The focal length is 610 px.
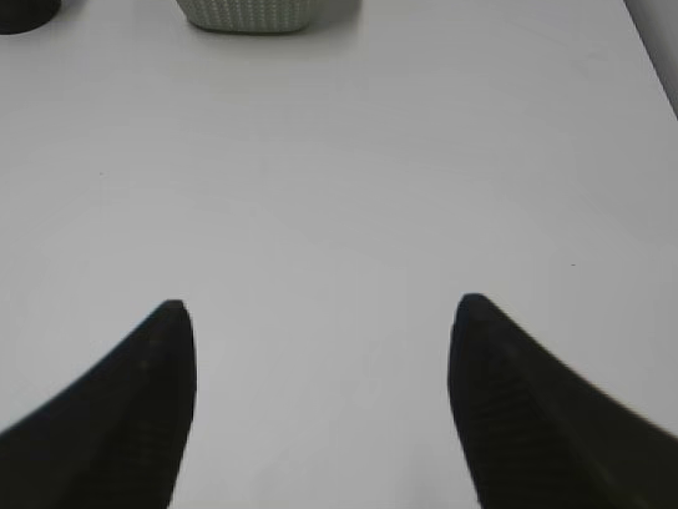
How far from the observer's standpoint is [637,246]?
415 millimetres

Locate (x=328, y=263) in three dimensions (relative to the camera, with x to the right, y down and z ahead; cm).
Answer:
(-0.7, 0.6, 40.0)

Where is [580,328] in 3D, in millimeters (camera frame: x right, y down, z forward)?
(146, 45, 379)

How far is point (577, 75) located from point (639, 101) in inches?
2.09

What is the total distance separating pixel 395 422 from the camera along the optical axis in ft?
1.127

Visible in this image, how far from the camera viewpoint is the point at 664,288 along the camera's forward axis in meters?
0.397

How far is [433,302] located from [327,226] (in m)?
0.089

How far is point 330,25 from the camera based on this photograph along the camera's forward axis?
1.782ft

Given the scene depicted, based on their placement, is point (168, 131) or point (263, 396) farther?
point (168, 131)

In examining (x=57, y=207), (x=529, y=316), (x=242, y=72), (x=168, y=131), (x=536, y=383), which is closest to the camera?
(x=536, y=383)

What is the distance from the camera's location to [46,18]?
1.754 ft

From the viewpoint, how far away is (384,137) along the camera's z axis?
0.466 m

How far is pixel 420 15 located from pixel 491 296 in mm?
295

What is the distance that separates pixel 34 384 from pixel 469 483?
244mm

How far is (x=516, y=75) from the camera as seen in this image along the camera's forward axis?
1.670 feet

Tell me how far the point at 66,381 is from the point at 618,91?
1.508 feet

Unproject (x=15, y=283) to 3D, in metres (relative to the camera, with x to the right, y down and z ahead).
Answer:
(-0.203, 0.018, 0.386)

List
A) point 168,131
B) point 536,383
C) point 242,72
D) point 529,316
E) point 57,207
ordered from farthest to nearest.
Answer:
1. point 242,72
2. point 168,131
3. point 57,207
4. point 529,316
5. point 536,383

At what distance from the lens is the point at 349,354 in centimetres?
36.5

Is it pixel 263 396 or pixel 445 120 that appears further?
pixel 445 120

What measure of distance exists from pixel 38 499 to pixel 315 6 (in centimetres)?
51.5

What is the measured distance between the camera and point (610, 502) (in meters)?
0.062

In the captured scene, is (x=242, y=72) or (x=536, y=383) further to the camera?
(x=242, y=72)
